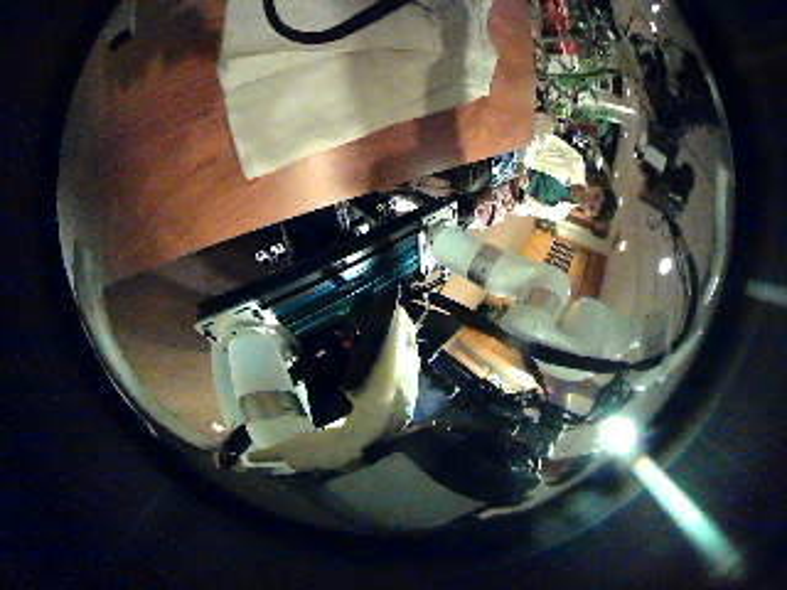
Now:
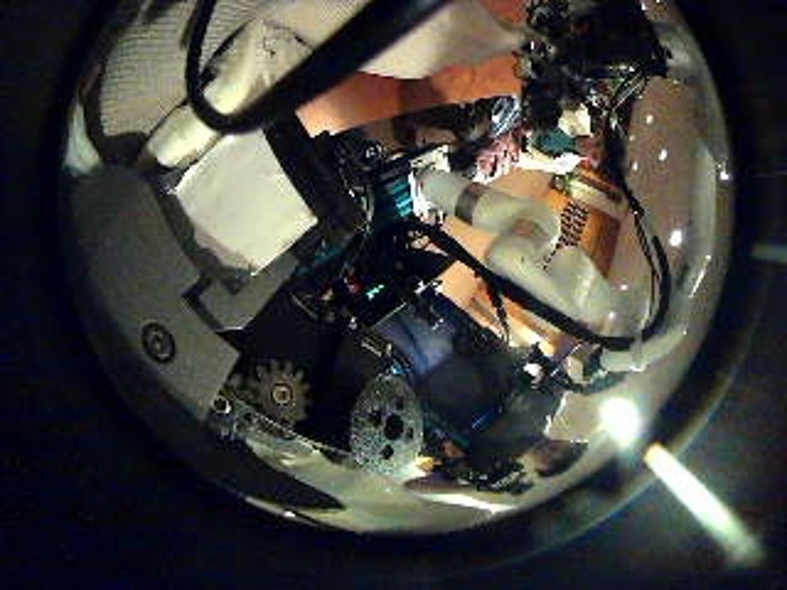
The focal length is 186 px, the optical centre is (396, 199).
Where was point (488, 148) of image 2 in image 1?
[486, 198]
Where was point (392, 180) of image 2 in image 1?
[402, 239]
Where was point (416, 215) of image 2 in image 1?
[422, 271]
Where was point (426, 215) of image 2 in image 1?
[431, 271]
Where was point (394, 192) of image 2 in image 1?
[403, 251]
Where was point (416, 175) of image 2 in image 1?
[427, 233]
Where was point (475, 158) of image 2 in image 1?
[474, 208]
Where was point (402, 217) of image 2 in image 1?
[407, 275]
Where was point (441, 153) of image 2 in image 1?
[451, 210]
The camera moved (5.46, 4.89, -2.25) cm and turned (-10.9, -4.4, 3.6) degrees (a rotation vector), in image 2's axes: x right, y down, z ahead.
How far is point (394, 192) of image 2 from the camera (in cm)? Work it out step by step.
In image 1: (403, 251)
Lens distortion: small
Without the rotation = (403, 251) rotated by (10.9, 4.4, -3.6) degrees = (419, 214)
Shift in x = 419 - 394 = 25 px
Pixels from centre = 419 - 396 = 23 px
Depth = (focal length × move right - pixels from centre × move ahead) / shift = (186 × 5.46 - 23 × (-2.25)) / 25 = (1015.56 - (-51.75)) / 25 = 1067.31 / 25 = 42.7 cm
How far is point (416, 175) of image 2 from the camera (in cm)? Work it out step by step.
In image 1: (427, 233)
Lens distortion: small
Without the rotation = (427, 233) rotated by (10.9, 4.4, -3.6) degrees = (442, 195)
Shift in x = 442 - 416 = 26 px
Pixels from centre = 442 - 396 = 46 px
Depth = (focal length × move right - pixels from centre × move ahead) / shift = (186 × 5.46 - 46 × (-2.25)) / 26 = (1015.56 - (-103.5)) / 26 = 1119.06 / 26 = 43.0 cm
